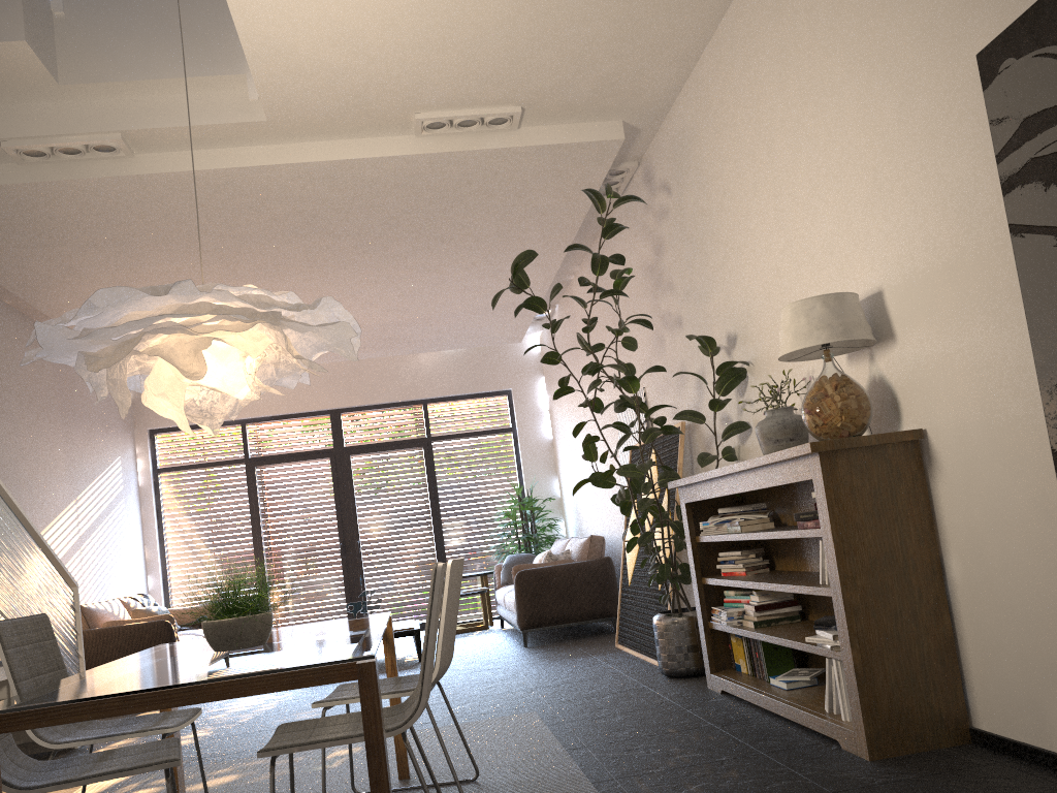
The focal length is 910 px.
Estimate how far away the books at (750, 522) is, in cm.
475.3
